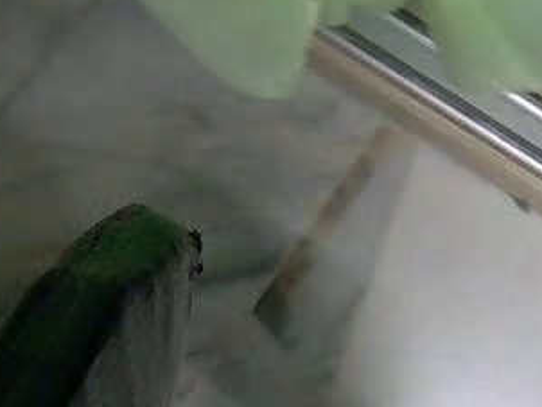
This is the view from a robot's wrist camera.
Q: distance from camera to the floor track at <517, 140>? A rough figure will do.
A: Roughly 0.51 m
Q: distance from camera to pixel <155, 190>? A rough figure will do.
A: Roughly 0.69 m
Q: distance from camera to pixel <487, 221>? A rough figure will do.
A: Roughly 0.64 m
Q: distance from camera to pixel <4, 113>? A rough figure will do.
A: Roughly 0.71 m
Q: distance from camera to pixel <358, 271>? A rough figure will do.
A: Roughly 0.65 m
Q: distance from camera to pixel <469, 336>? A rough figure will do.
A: Roughly 0.64 m
